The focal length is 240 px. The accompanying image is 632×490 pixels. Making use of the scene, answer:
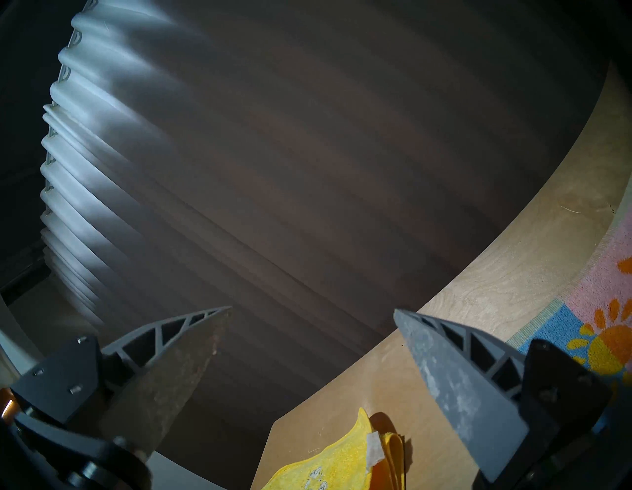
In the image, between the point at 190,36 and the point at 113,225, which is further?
the point at 113,225

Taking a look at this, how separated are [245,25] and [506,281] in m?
1.053

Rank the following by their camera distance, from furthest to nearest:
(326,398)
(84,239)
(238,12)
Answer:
(84,239) > (238,12) > (326,398)

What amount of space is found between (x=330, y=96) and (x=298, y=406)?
37.15 inches

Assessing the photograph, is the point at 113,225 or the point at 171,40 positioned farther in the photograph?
the point at 113,225

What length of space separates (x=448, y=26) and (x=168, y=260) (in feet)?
5.148

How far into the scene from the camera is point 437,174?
79.2 centimetres

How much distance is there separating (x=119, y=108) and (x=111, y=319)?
5.185 feet

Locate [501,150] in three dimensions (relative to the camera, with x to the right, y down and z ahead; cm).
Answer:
(62.9, -31.0, 70.4)

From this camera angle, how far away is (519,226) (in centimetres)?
30.7

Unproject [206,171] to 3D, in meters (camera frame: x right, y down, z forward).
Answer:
(-0.456, -0.311, 1.001)

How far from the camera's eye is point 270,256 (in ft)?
3.593

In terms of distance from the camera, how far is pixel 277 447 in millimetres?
541

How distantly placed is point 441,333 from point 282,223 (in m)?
0.957

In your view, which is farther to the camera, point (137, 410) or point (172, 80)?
point (172, 80)

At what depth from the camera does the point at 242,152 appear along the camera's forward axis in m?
0.927

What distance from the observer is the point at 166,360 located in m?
0.067

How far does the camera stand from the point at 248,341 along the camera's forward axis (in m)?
1.347

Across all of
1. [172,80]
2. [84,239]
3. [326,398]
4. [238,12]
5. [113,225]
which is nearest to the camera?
[326,398]

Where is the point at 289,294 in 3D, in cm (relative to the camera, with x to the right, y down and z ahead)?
(-11.0, 24.7, 115.4)

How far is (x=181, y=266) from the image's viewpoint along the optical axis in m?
1.244

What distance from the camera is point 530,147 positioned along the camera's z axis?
2.209ft

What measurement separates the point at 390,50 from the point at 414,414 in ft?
2.995
